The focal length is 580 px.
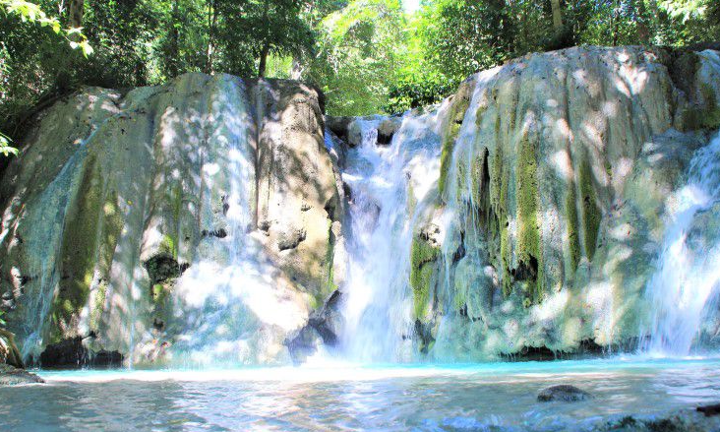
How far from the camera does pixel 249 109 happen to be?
14113 mm

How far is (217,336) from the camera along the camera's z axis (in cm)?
1091

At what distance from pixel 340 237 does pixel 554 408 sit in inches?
382

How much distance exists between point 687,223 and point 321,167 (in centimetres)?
744

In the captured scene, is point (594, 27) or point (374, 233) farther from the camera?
point (594, 27)

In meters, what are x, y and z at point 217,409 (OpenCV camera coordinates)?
(-1.03, 1.40, 4.23)

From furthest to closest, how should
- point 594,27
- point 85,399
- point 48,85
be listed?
point 594,27 → point 48,85 → point 85,399

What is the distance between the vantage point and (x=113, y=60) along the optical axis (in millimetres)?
17925

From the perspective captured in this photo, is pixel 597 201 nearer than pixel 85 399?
No

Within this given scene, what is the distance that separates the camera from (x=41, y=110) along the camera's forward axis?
14.4m

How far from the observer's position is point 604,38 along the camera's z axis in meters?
20.7

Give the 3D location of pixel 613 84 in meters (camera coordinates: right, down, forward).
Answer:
(4.89, -2.54, 11.23)

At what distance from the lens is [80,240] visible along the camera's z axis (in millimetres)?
11764

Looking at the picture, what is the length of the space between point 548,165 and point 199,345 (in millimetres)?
7110

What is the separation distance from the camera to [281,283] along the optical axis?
1177cm

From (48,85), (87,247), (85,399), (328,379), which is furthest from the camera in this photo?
(48,85)

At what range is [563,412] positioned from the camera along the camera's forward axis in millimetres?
3224

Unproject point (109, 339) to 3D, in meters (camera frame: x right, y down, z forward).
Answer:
(-4.74, 2.33, 11.08)

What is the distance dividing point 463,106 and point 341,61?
16.6 m

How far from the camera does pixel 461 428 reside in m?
3.15

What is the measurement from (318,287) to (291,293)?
63cm

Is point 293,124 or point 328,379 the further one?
point 293,124

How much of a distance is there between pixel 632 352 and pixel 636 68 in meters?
5.91
